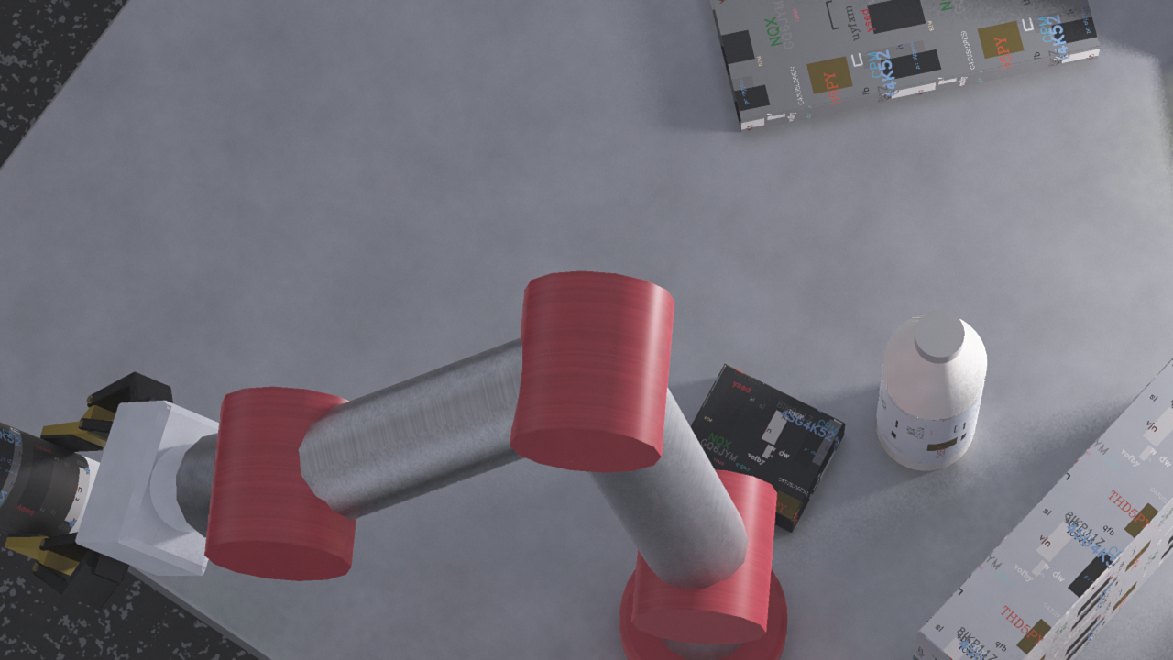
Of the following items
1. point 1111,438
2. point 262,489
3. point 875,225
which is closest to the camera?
point 262,489

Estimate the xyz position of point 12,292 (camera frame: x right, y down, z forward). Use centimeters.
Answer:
(-36.9, -2.4, 318.0)

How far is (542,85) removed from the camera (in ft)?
10.55

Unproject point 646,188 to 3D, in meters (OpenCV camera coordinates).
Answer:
(0.039, -0.091, 3.194)

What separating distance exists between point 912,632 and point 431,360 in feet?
1.16

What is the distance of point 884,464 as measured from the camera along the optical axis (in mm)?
3134

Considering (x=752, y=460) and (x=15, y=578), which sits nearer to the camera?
(x=752, y=460)

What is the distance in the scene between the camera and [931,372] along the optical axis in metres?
2.99

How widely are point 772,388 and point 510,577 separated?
20.4 cm

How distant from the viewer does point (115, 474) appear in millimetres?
2791

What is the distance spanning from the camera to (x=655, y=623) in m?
2.93

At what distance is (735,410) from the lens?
311.8 centimetres

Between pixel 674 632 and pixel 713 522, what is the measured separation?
14.6cm

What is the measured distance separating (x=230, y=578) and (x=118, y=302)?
0.653ft

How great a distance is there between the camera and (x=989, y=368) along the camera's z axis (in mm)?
3153

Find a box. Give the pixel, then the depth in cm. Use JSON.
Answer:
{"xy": [767, 439], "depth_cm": 311.2}

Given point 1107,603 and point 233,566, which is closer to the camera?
point 233,566

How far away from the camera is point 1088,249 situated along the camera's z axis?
3.18m
